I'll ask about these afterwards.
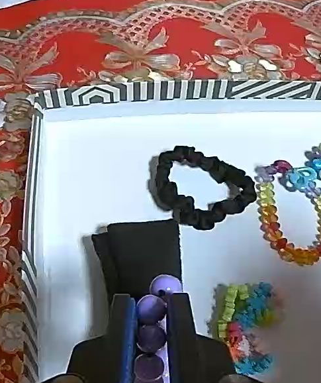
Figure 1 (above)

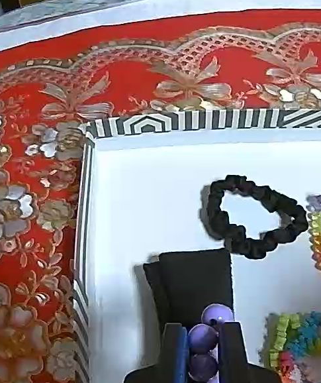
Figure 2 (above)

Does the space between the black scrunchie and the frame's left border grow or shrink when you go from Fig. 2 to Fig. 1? shrink
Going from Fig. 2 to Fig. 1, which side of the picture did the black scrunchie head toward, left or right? left
